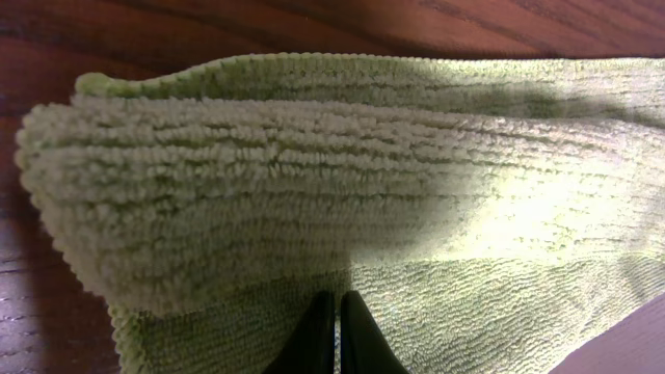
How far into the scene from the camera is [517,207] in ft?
0.391

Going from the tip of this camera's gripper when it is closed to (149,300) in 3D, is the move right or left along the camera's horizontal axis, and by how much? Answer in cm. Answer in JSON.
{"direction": "left", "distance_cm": 4.1}

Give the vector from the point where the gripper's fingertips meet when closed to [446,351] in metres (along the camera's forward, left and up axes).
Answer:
(0.027, -0.042, -0.026)

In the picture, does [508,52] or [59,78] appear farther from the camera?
[508,52]

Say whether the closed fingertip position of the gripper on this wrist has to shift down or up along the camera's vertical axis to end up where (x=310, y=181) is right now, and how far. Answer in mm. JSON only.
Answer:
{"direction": "up", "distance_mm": 35}

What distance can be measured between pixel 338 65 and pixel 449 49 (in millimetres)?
42

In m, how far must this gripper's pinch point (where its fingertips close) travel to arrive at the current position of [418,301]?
0.035

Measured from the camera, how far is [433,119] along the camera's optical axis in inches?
3.88

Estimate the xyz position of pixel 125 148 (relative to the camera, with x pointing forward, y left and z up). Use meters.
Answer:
(0.065, 0.041, 0.008)

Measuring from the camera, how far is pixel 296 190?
8.2 cm

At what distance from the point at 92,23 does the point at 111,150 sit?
24 millimetres

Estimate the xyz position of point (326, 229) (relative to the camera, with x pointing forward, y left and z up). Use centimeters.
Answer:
(8.8, 0.2, -1.1)

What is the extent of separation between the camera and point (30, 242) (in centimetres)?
6.6

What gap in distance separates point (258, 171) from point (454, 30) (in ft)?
0.254

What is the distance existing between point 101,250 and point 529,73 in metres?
0.142

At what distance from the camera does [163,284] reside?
0.244 ft

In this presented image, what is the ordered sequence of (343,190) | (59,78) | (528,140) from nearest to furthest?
(59,78) → (343,190) → (528,140)

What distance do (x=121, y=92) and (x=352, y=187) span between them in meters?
0.055

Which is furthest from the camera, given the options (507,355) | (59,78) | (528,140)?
(507,355)

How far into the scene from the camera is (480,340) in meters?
0.130

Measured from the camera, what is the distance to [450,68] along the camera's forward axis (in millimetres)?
106

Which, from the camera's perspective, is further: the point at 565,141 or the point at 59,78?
the point at 565,141

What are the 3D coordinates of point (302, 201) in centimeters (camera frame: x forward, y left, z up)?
(8.3, 0.8, -0.3)

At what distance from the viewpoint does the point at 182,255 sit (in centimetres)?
7.4

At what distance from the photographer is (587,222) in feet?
0.476

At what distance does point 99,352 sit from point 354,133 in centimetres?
7.9

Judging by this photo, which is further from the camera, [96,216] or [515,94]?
[515,94]
